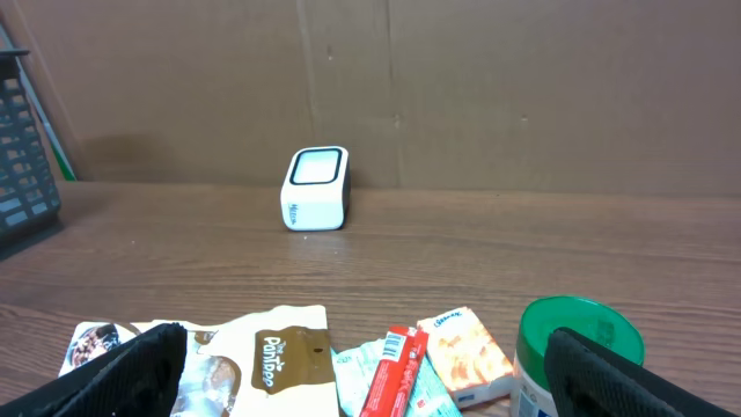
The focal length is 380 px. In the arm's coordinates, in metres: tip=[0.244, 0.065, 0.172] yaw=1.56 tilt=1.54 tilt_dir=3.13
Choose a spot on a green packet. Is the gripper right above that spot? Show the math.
Green packet: at (356, 363)
Going straight down, the gripper lands: below the image
Offset right in the image ≈ -0.026 m
Offset up in the image ≈ 0.140 m
Image right, in the arm's axes = (cos(yaw), sin(yaw)) = (cos(1.56), sin(1.56)) = (0.011, 1.000)
Image up, in the arm's axes = (-sin(yaw), cos(yaw)) = (-1.000, 0.011)
Move = offset right × image right + offset up × image up = -0.026 × (0.011, 1.000) + 0.140 × (-1.000, 0.011) = (-0.140, -0.024) m
Goal = tip + move = (0.244, 0.065) + (-0.140, -0.024) = (0.104, 0.041) m
Distance to move = √((-0.140)² + (-0.024)²) = 0.142 m
Lined up (within 0.02 m)? 0.142 ≥ 0.02, so no
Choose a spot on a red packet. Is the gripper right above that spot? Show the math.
Red packet: at (405, 346)
Going straight down, the gripper lands: below the image
Offset right in the image ≈ 0.014 m
Offset up in the image ≈ 0.142 m
Image right, in the arm's axes = (cos(yaw), sin(yaw)) = (cos(1.56), sin(1.56)) = (0.011, 1.000)
Image up, in the arm's axes = (-sin(yaw), cos(yaw)) = (-1.000, 0.011)
Move = offset right × image right + offset up × image up = 0.014 × (0.011, 1.000) + 0.142 × (-1.000, 0.011) = (-0.142, 0.016) m
Goal = tip + move = (0.244, 0.065) + (-0.142, 0.016) = (0.102, 0.081) m
Distance to move = √((-0.142)² + 0.016²) = 0.143 m
Lined up (within 0.02 m)? 0.143 ≥ 0.02, so no
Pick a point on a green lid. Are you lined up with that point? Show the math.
Green lid: at (577, 313)
Going straight down, the gripper lands: below the image
Offset right in the image ≈ 0.121 m
Offset up in the image ≈ 0.109 m
Image right, in the arm's axes = (cos(yaw), sin(yaw)) = (cos(1.56), sin(1.56)) = (0.011, 1.000)
Image up, in the arm's axes = (-sin(yaw), cos(yaw)) = (-1.000, 0.011)
Move = offset right × image right + offset up × image up = 0.121 × (0.011, 1.000) + 0.109 × (-1.000, 0.011) = (-0.108, 0.122) m
Goal = tip + move = (0.244, 0.065) + (-0.108, 0.122) = (0.136, 0.187) m
Distance to move = √((-0.108)² + 0.122²) = 0.163 m
Lined up (within 0.02 m)? 0.163 ≥ 0.02, so no
